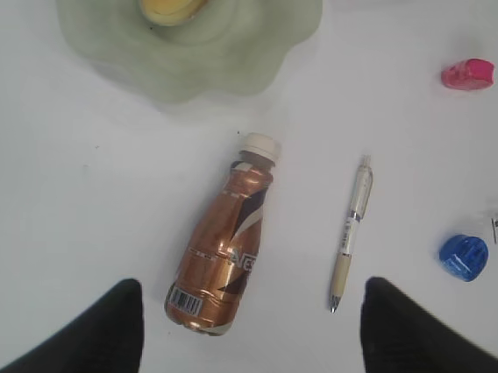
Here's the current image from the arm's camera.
Measured at the fingertips, my distance to the bottle @ (206, 291) is 0.215 m.
To land the fingertips on the plate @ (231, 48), translate the gripper 0.016 m left, 0.057 m up and 0.308 m forward.
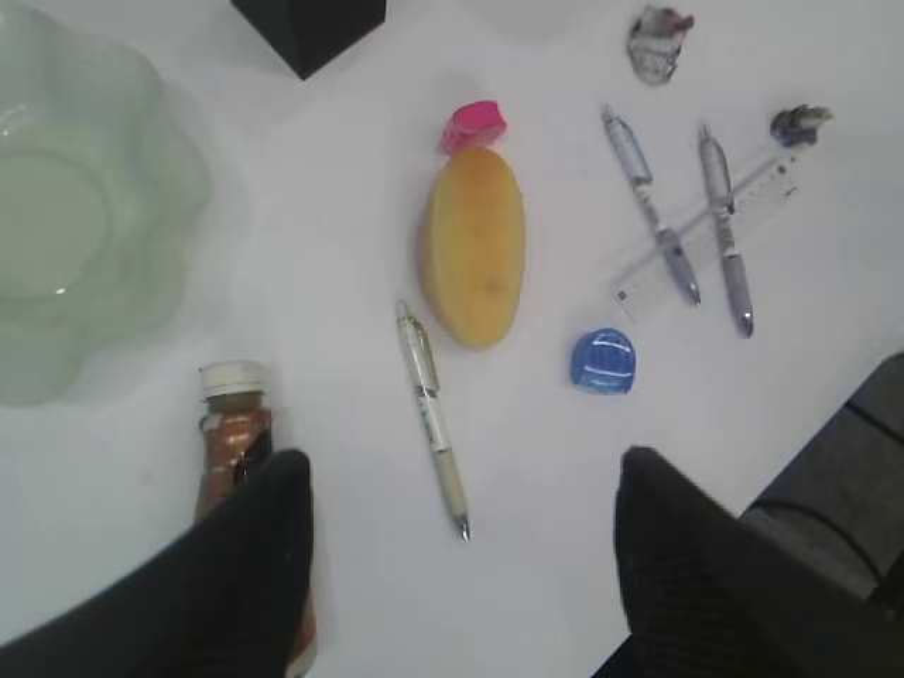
Measured at the fingertips, my distance to the bottle @ (236, 424) is 0.269 m.
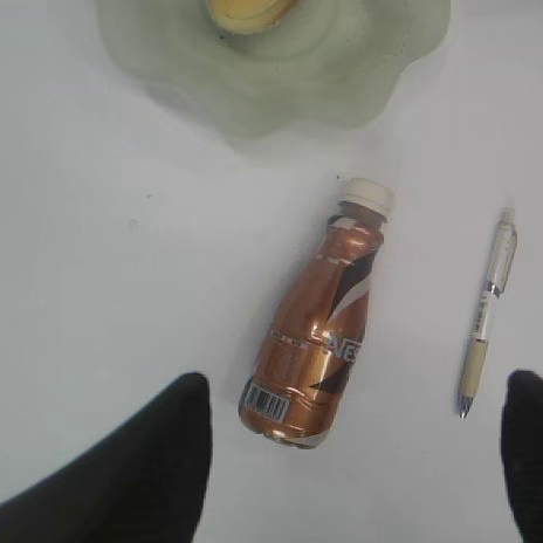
Measured at the fingertips, my distance to the plate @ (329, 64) is 0.313 m.
